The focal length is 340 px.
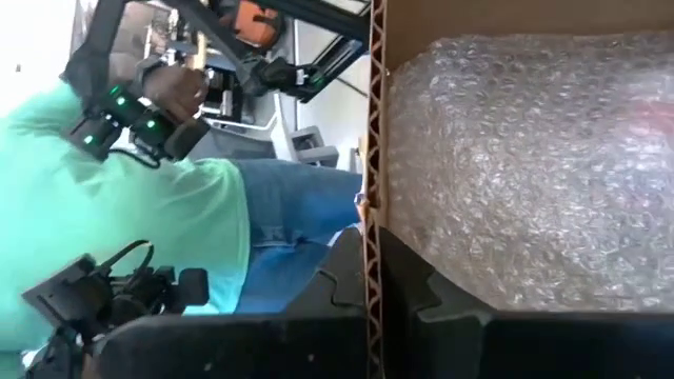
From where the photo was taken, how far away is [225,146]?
1267mm

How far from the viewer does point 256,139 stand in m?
1.321

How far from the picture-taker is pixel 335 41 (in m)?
0.706

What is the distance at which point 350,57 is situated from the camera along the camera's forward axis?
26.90 inches

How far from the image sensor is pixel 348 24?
0.564 meters

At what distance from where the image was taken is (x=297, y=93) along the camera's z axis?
0.769 metres

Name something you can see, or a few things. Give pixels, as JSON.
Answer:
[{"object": "box", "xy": [373, 158]}]

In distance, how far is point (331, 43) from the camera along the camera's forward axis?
2.354 ft

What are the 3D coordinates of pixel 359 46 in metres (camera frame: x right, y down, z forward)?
(0.045, -0.273, 0.643)

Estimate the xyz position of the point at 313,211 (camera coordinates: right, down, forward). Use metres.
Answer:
(-0.058, 0.054, 0.870)

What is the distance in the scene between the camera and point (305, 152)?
1274 mm
